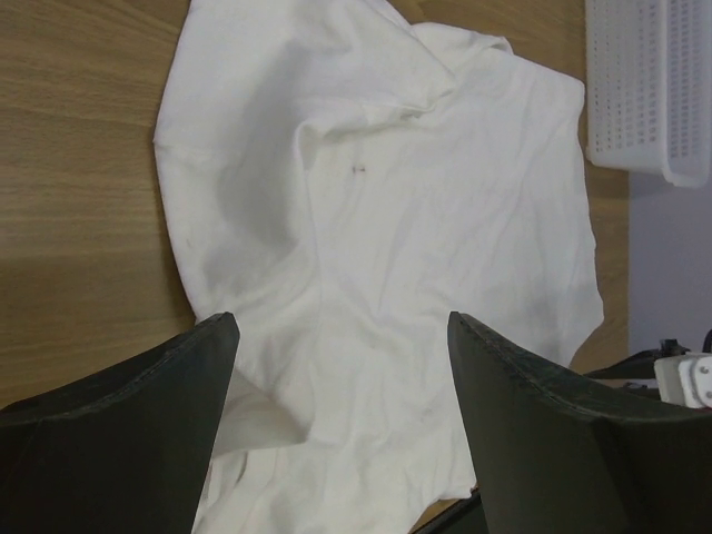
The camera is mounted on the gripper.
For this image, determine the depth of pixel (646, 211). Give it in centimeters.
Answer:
About 75.7 centimeters.
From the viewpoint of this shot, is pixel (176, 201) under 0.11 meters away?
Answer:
No
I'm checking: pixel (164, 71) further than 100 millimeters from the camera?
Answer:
Yes
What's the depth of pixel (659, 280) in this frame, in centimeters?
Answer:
The camera is 75.5 centimeters from pixel (659, 280).
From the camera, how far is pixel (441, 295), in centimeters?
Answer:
Depth: 39.5 centimeters.
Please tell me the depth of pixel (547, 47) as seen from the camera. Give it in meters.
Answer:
Roughly 0.531 meters from the viewpoint.
